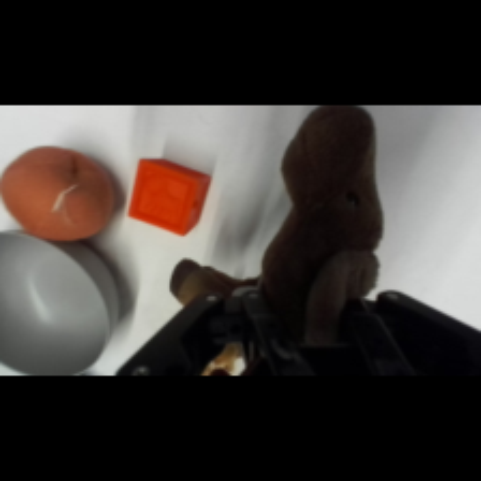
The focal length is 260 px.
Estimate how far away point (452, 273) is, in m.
0.275
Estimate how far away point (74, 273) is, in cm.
31.1
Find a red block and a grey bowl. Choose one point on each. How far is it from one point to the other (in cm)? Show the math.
Red block: at (168, 196), depth ≈ 23.0 cm
Grey bowl: at (59, 303), depth ≈ 32.5 cm
Offset in the image plane ≈ 20.1 cm
Depth offset = 32.5 - 23.0 = 9.5 cm
Straight-line distance = √(offset in the image plane² + depth offset²) = √(20.1² + 9.5²) = 22.2 cm
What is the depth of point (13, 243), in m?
0.281
